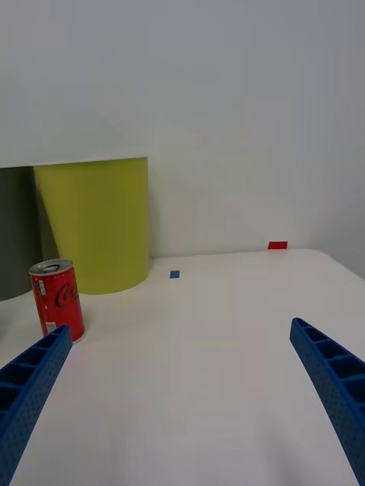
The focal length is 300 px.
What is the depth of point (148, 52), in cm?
55.0
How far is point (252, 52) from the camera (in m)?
0.557
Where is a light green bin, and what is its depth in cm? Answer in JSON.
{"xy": [95, 222], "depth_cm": 48.2}
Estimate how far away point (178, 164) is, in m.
0.626
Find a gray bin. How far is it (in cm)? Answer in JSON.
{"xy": [13, 231], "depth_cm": 51.0}
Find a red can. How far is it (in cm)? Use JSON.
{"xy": [57, 298], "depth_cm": 36.2}
